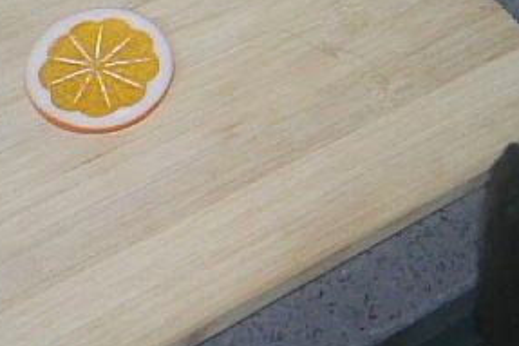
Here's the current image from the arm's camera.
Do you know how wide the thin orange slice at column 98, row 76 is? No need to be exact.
Around 6 cm, I'd say.
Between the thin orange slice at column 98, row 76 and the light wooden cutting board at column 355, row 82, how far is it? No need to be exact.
Close to 10 cm.
